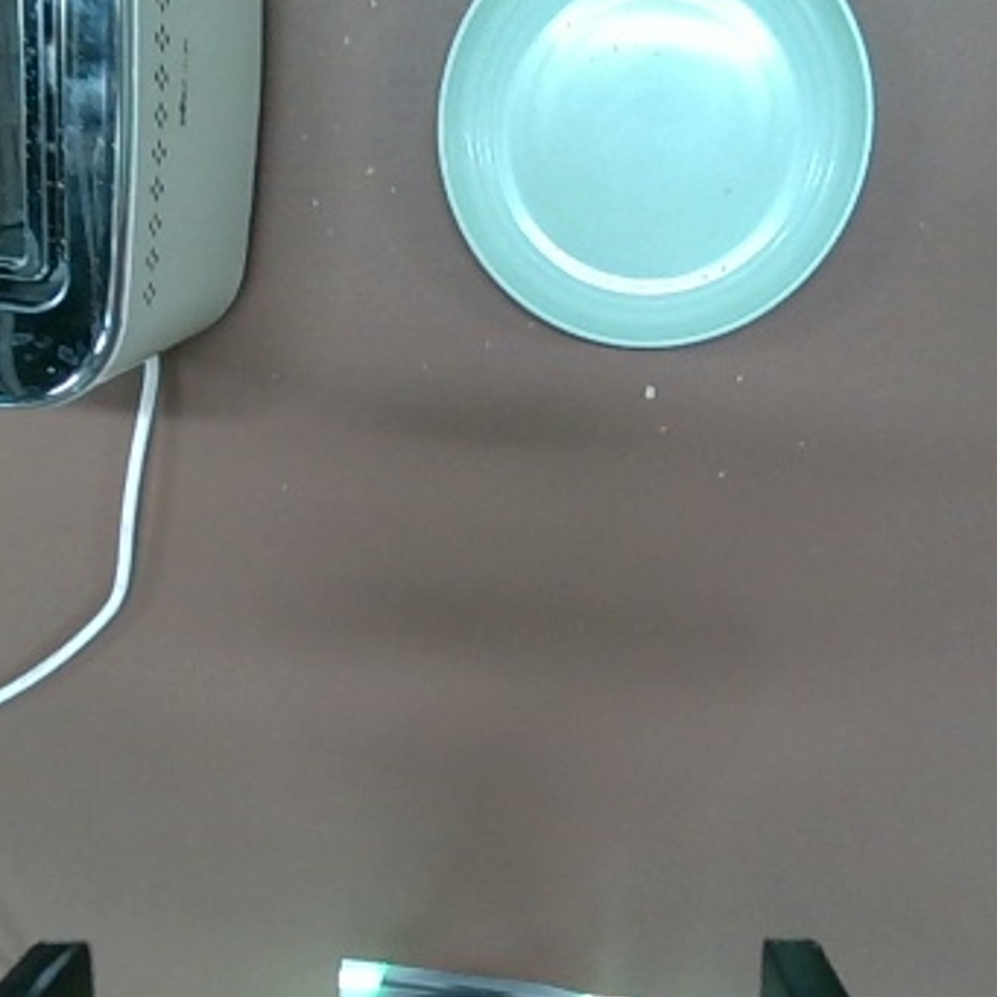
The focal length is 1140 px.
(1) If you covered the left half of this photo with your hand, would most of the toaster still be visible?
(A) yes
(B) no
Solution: (B) no
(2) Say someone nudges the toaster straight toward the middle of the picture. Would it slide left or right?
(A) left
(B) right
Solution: (B) right
